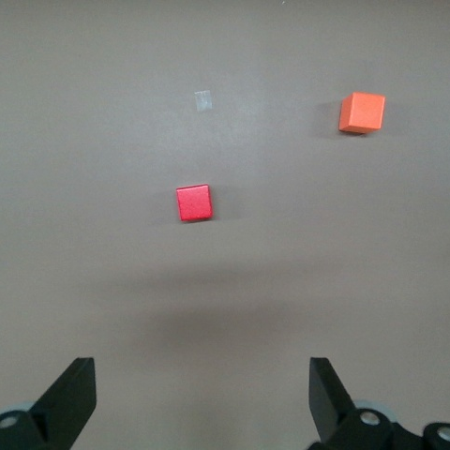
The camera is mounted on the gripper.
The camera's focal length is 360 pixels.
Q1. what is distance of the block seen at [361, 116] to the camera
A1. 54 centimeters

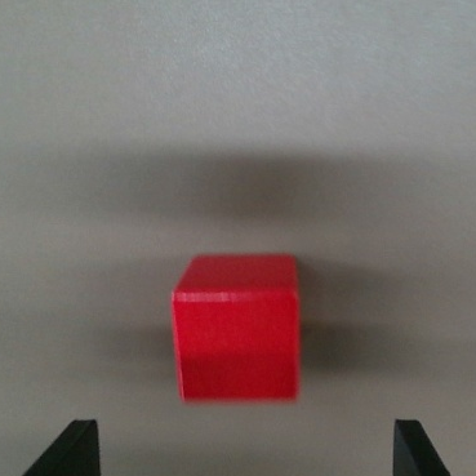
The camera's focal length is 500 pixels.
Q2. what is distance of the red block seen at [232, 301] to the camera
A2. 20 centimeters

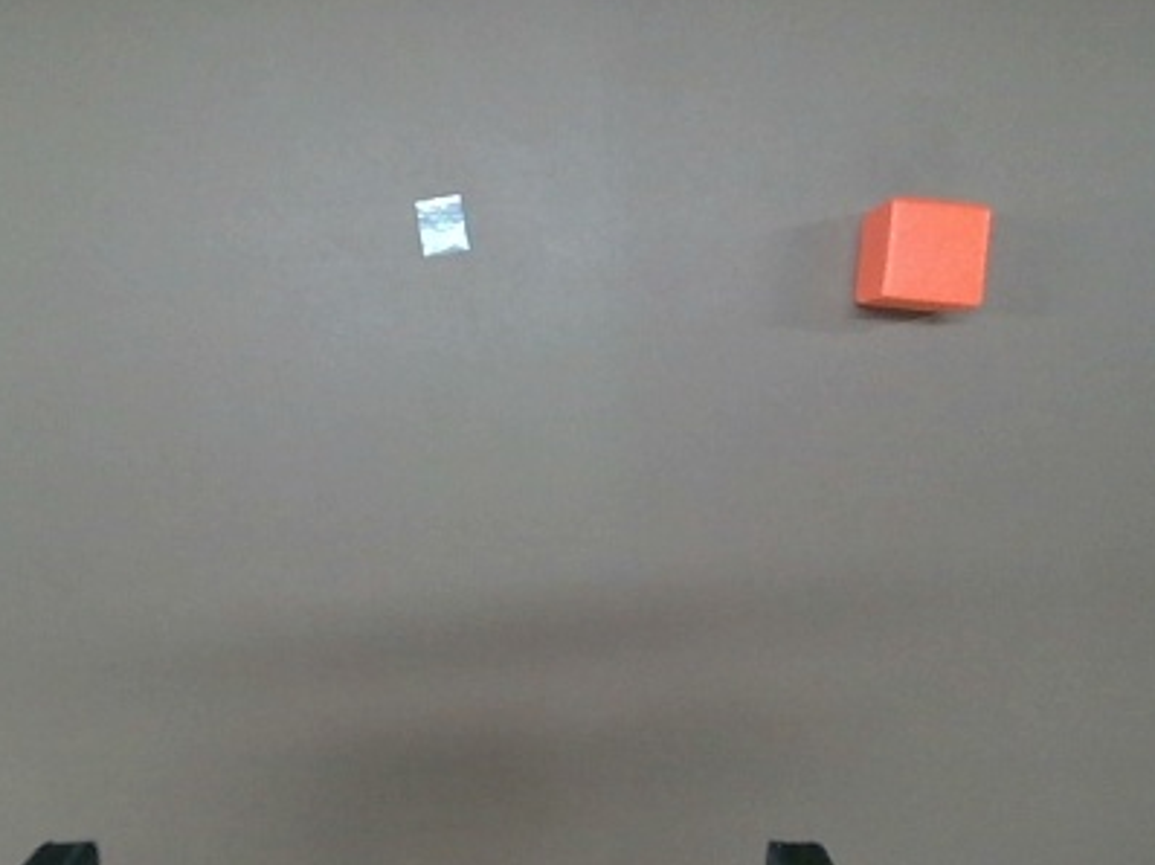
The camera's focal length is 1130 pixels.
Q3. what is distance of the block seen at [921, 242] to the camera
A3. 55 centimeters

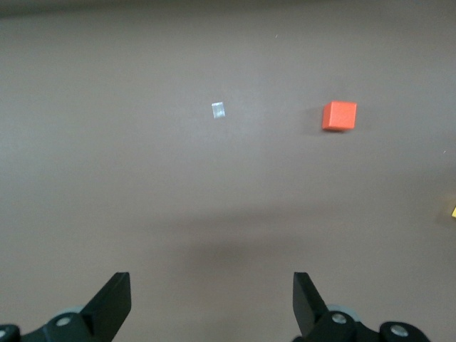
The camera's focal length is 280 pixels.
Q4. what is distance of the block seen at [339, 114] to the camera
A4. 53 centimeters

